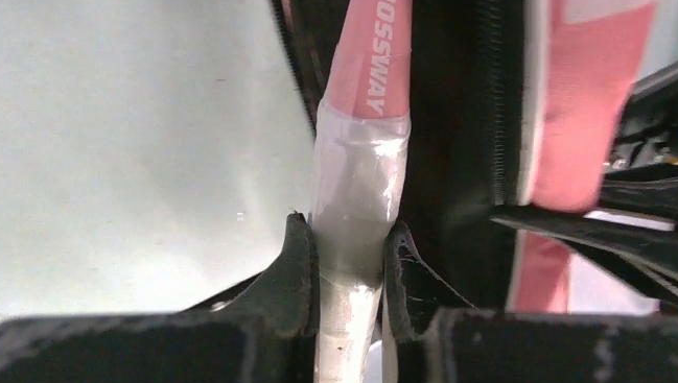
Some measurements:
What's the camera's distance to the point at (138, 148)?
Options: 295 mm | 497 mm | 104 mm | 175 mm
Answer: 175 mm
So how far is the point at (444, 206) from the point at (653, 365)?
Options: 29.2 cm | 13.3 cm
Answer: 13.3 cm
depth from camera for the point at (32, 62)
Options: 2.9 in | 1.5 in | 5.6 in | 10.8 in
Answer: 5.6 in
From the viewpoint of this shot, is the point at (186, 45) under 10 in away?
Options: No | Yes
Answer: Yes
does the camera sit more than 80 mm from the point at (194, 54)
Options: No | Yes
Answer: Yes
